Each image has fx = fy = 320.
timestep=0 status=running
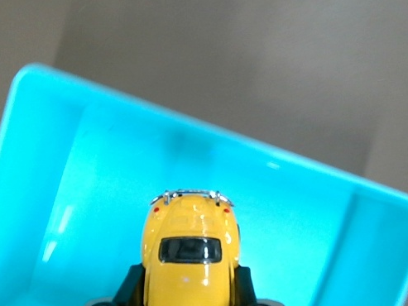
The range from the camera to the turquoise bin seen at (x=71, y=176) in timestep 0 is 335 millimeters.
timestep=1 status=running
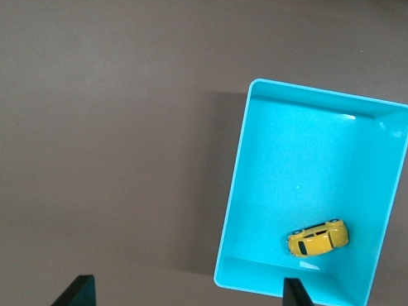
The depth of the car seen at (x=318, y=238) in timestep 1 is 533 millimeters.
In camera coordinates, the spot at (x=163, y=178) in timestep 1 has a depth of 584 millimeters.
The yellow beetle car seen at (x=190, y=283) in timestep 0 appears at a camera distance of 130 millimeters.
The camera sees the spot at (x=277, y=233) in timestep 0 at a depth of 329 millimeters.
